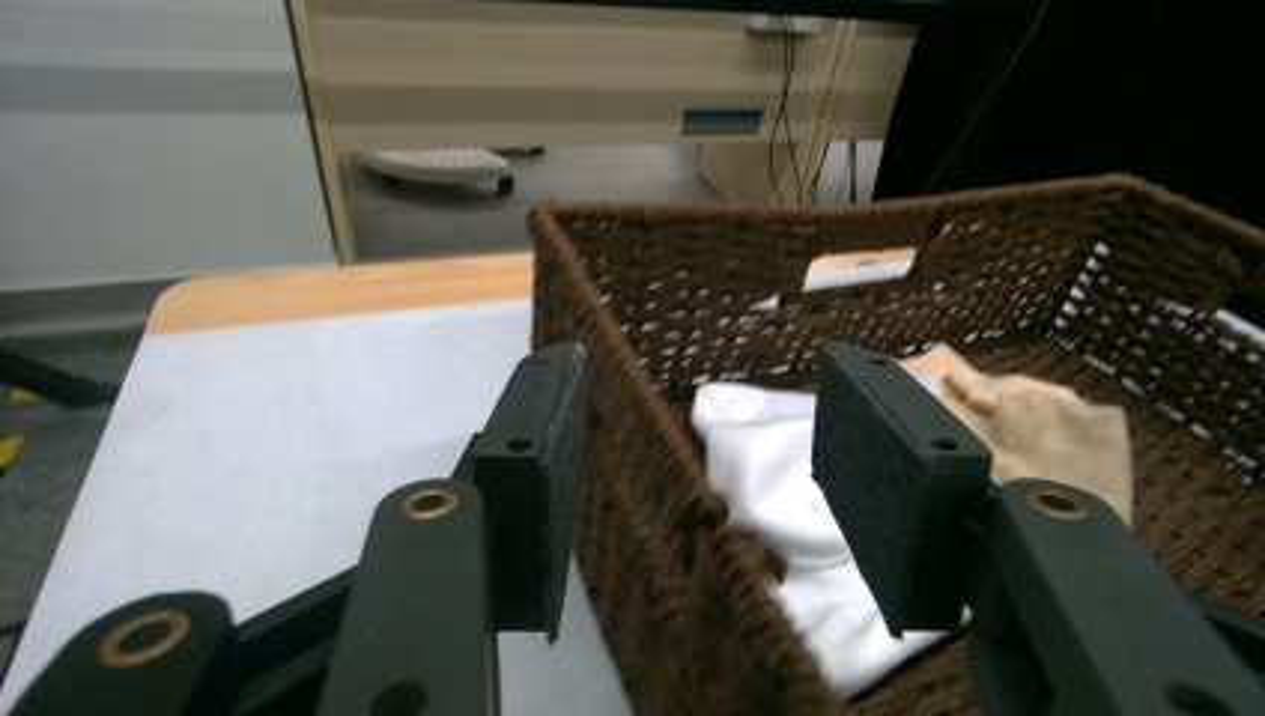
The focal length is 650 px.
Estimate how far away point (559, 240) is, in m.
0.253
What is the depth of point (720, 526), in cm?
15.3
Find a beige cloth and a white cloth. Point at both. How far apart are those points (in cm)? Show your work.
Beige cloth: pixel (1057, 440), depth: about 31.1 cm
White cloth: pixel (741, 440), depth: about 29.0 cm
Difference across the image: about 15.7 cm
Depth difference = 31.1 - 29.0 = 2.1 cm
Total distance = sqrt(difference across the image^2 + depth difference^2) = sqrt(15.7^2 + 2.1^2) = 15.8 cm
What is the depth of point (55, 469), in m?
1.025
